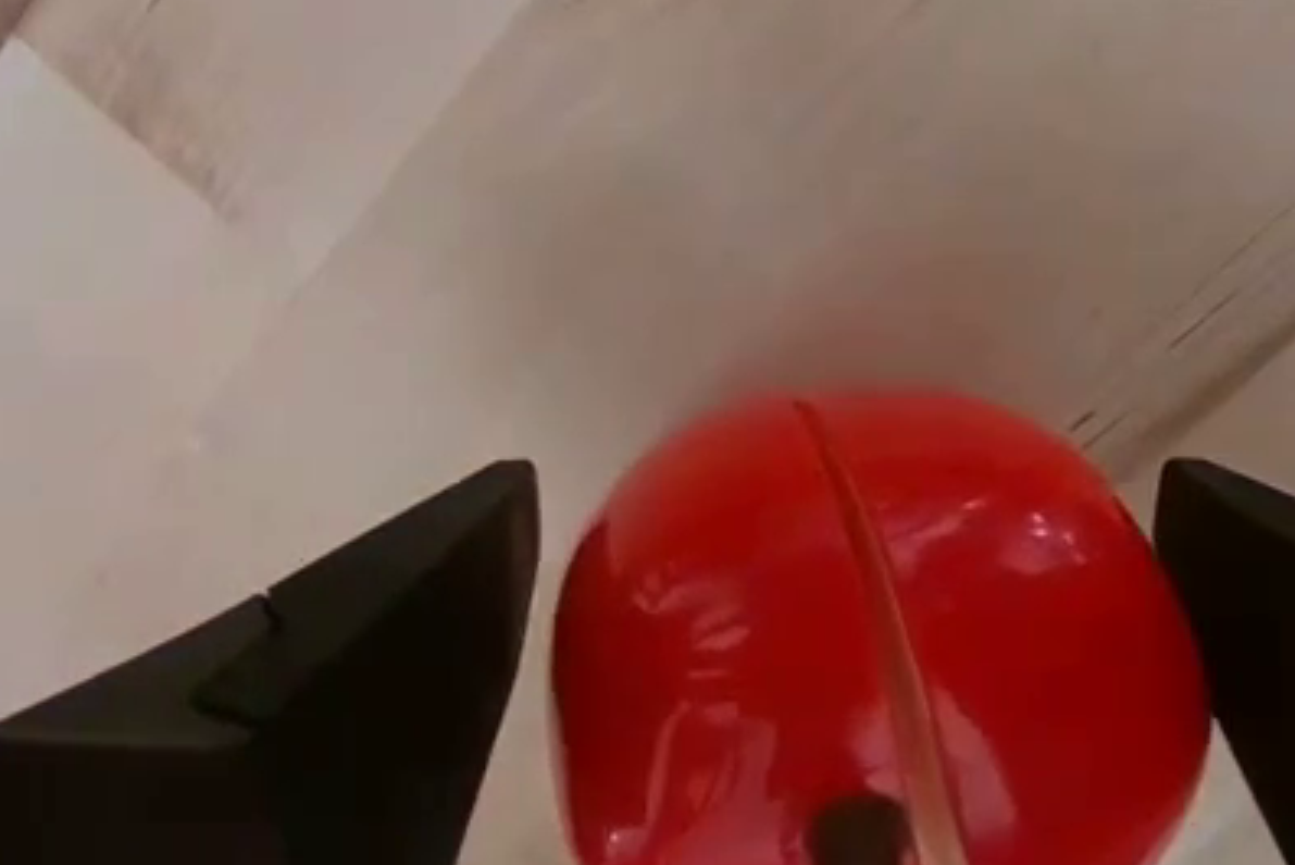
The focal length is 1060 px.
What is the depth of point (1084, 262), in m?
0.128
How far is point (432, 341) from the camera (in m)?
0.140
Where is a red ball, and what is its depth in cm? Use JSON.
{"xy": [872, 608], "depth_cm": 8.3}
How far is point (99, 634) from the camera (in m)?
0.157
